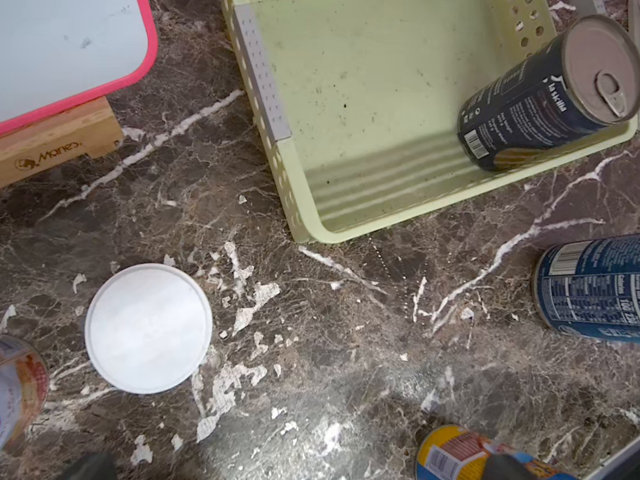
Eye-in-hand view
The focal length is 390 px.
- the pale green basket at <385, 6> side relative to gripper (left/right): Right.
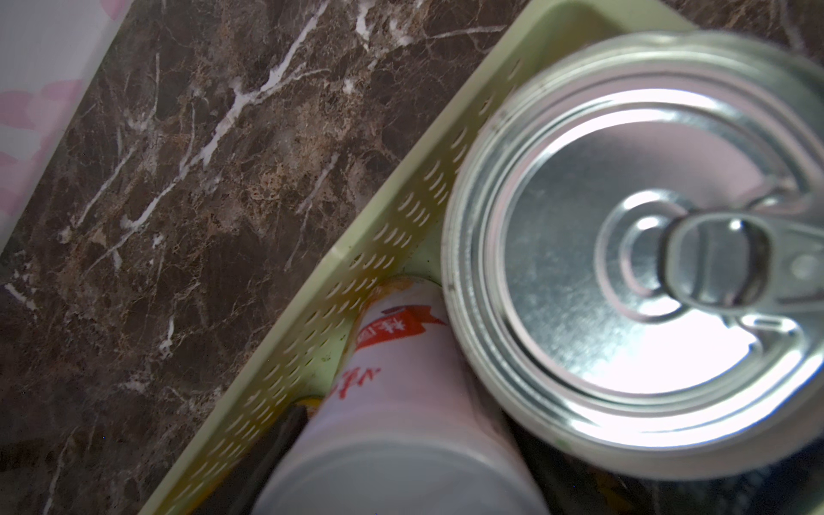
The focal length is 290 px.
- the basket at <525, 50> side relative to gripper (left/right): Right.
